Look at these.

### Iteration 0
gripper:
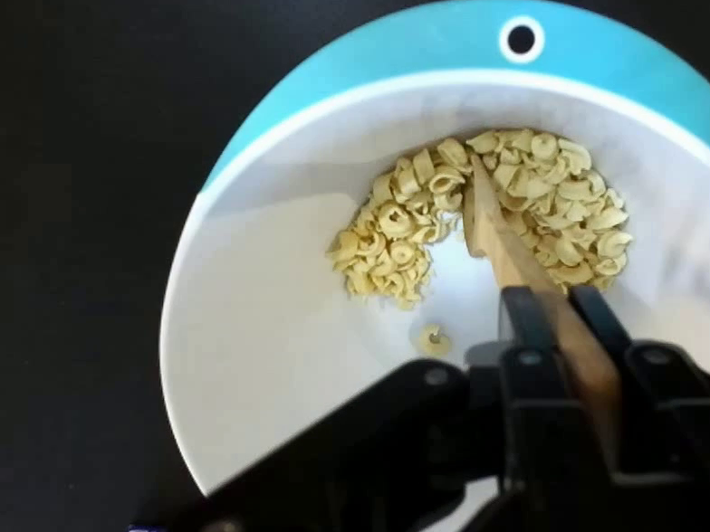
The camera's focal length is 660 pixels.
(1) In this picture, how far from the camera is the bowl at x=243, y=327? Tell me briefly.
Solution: Roughly 13.8 inches from the viewpoint.
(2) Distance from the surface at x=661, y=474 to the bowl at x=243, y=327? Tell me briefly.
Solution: Around 10.8 inches.
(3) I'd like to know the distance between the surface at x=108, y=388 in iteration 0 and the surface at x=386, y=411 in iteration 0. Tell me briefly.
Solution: About 18.6 inches apart.

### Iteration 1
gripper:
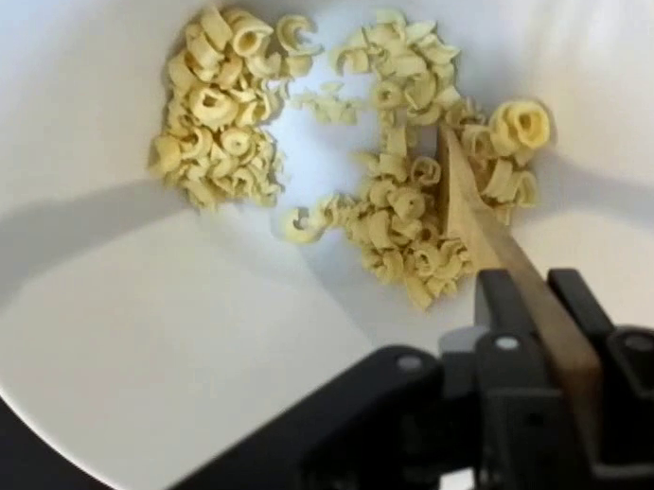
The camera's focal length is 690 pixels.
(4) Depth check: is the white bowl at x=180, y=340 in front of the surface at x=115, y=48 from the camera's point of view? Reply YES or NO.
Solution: NO
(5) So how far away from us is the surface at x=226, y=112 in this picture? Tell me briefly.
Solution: Roughly 13.7 inches from the viewpoint.
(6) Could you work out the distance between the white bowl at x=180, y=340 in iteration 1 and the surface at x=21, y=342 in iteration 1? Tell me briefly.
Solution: Straight line: 3.4 inches.
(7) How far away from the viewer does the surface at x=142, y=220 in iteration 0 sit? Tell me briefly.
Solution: 18.4 inches.

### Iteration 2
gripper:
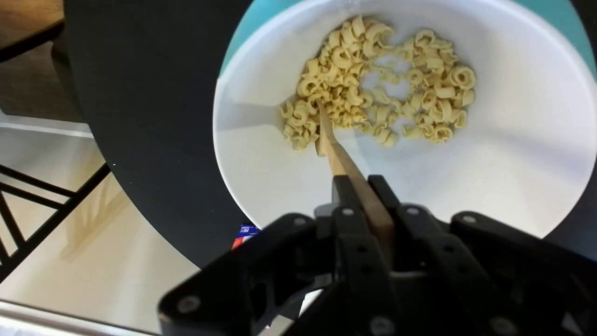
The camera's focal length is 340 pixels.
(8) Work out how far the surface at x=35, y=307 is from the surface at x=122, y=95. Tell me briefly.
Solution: Straight line: 37.9 inches.
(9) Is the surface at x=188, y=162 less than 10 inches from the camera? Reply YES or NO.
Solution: NO
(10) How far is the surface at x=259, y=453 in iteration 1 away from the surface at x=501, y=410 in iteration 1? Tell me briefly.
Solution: Around 1.4 inches, point to point.
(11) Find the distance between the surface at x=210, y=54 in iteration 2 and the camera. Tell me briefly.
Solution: Roughly 16.3 inches.

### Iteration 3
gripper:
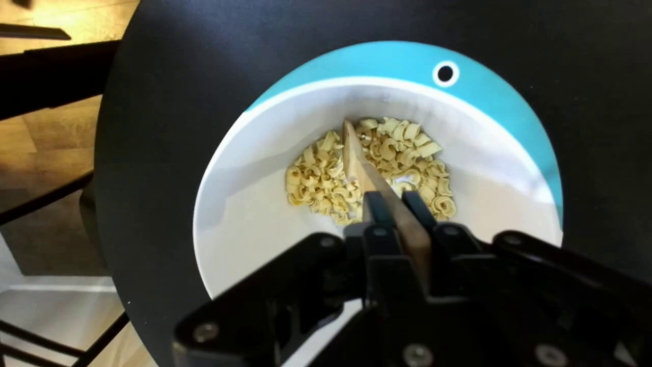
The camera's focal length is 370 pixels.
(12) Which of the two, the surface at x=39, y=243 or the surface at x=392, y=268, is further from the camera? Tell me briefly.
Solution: It's the surface at x=39, y=243.
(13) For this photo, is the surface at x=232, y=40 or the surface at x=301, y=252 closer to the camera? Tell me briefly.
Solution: The surface at x=301, y=252.
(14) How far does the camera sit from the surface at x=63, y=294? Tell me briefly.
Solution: I'd estimate 66.4 inches.
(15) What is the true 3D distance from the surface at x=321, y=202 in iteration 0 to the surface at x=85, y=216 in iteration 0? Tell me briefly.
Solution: That's roughly 7.7 inches.

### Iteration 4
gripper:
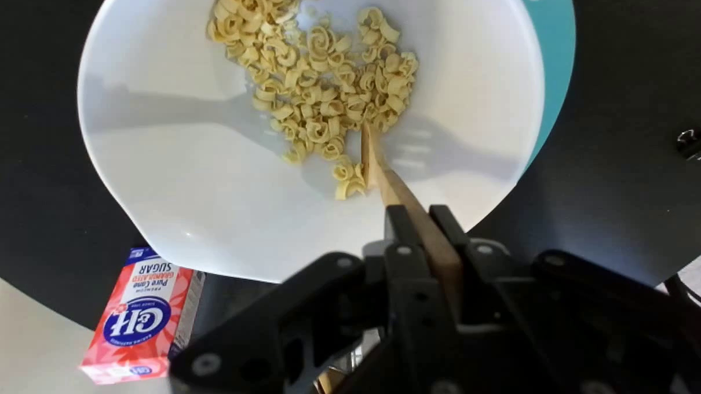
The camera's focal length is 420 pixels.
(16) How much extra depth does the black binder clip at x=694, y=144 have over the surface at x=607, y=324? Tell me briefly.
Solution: Roughly 15.0 inches farther from the camera.
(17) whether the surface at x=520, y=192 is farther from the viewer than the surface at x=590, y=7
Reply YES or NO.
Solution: YES

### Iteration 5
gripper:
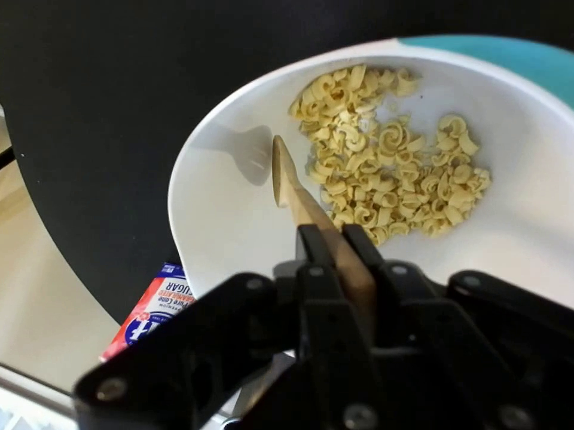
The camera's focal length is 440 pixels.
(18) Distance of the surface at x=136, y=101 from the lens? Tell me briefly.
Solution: Somewhere near 18.5 inches.
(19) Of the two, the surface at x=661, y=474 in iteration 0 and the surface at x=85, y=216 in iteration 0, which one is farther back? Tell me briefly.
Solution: My answer is the surface at x=85, y=216 in iteration 0.
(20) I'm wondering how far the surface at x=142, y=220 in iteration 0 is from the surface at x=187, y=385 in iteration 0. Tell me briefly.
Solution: That's roughly 7.2 inches.
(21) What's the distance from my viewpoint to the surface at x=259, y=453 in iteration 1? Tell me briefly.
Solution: Somewhere near 3.9 inches.
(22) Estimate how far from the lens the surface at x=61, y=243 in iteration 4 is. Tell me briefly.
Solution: Somewhere near 22.0 inches.
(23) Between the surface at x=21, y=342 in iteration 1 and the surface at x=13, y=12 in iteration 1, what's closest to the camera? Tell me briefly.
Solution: the surface at x=13, y=12 in iteration 1
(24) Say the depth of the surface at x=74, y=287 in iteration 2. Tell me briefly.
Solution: Depth: 43.7 inches.
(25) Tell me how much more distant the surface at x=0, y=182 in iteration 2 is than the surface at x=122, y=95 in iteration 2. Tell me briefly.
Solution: Roughly 14.6 inches.
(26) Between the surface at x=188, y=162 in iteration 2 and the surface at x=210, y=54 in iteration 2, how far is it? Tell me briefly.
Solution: Roughly 8.0 inches.
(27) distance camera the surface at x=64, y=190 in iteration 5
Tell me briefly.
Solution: Roughly 23.8 inches from the viewpoint.
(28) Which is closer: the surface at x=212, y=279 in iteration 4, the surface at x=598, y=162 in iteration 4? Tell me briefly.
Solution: The surface at x=598, y=162 in iteration 4 is in front.
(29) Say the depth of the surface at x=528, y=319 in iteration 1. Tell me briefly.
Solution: Close to 5.4 inches.
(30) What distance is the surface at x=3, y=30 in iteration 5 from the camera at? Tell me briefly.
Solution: Somewhere near 18.2 inches.
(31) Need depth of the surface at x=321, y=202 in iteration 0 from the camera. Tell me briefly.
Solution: Roughly 14.4 inches from the viewpoint.
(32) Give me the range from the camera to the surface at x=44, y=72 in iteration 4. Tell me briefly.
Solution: Around 15.6 inches.
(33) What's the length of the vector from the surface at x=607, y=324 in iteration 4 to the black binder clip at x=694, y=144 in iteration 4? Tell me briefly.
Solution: The distance is about 20.1 inches.
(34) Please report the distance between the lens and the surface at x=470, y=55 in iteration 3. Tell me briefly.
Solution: Roughly 14.3 inches from the viewpoint.
